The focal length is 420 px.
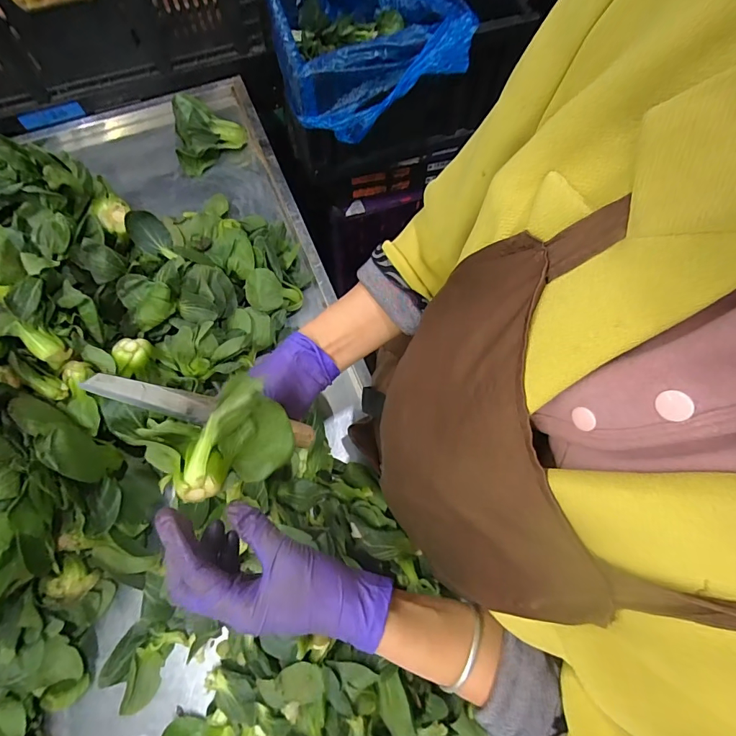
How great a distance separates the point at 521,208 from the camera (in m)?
0.219

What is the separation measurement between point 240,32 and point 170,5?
4.51 inches

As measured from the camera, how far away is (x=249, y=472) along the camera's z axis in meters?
0.354

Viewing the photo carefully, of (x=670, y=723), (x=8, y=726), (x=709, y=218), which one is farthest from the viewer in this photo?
(x=8, y=726)

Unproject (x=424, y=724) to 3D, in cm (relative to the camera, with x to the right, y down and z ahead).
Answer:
(6.3, 39.5, 46.3)

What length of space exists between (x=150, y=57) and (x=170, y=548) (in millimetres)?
795

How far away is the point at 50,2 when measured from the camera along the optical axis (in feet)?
1.995

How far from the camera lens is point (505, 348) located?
21.7 centimetres

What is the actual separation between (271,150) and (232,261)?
0.806 feet

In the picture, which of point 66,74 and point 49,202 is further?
point 66,74

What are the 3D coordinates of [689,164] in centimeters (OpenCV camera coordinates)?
(11.6, -7.4, 15.1)

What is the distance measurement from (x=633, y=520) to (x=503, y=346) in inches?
3.78

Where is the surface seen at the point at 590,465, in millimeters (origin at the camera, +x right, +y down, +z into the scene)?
(106, 47, 200)

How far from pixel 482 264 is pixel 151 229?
0.563m

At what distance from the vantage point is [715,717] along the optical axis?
0.157 meters

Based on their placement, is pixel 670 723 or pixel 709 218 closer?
pixel 709 218

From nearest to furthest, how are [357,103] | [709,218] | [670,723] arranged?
[709,218] → [670,723] → [357,103]

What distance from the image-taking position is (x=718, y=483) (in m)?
0.145

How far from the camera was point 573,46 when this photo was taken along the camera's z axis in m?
0.205

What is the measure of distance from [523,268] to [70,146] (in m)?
0.867

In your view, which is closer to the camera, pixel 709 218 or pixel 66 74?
pixel 709 218

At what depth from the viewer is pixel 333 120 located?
673 millimetres

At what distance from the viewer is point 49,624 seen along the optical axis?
433 mm
